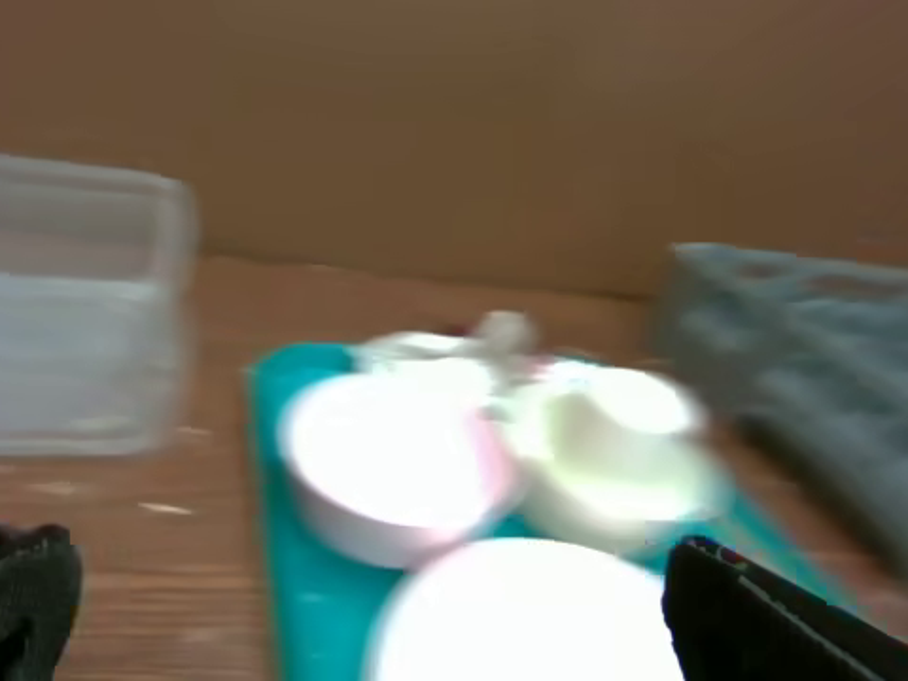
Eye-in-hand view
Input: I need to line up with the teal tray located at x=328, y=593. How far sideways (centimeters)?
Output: 2 left
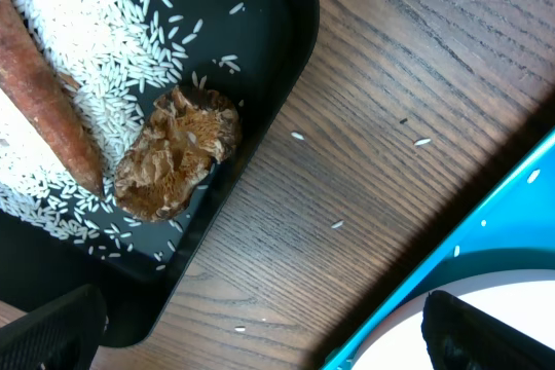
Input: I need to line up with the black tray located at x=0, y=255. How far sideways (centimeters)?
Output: 14 left
